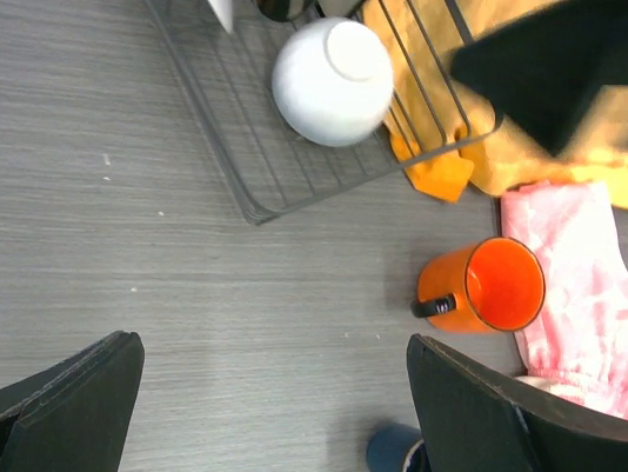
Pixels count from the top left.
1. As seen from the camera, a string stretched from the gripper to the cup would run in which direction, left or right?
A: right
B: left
A: right
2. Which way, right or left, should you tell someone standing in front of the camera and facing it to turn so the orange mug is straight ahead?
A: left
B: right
A: left
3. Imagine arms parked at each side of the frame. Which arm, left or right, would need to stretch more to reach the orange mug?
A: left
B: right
A: left
